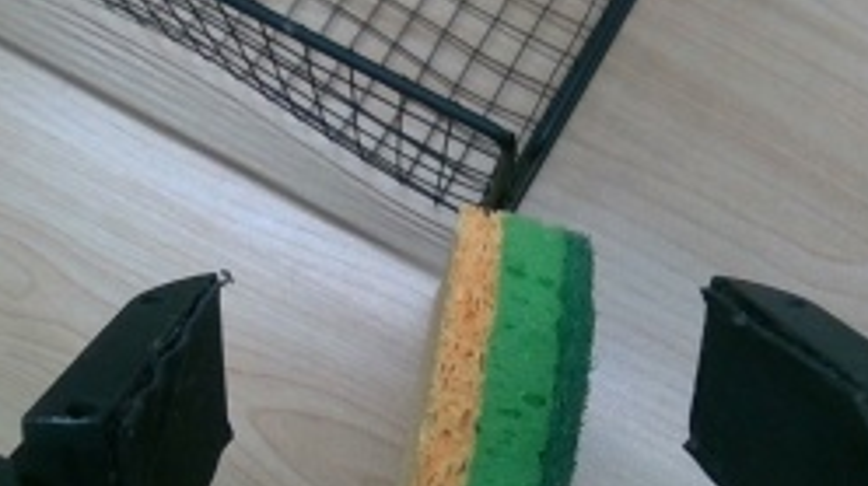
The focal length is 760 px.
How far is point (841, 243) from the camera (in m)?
0.235
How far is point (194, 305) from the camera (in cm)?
9.0
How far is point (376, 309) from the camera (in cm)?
23.5
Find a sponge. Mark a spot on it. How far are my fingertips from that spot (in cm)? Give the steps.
Where the fingertips would meet: pixel (454, 320), depth ≈ 11.2 cm
Sponge: pixel (491, 466), depth ≈ 12.5 cm
Ahead = object depth − fingertip depth = 12.5 − 11.2 = 1.3 cm
Right of the fingertips ≈ 0.7 cm
Down from the fingertips ≈ 2.5 cm
Total distance = √(ahead² + right² + down²) = √(1.3² + 0.7² + 2.5²) = 2.9 cm
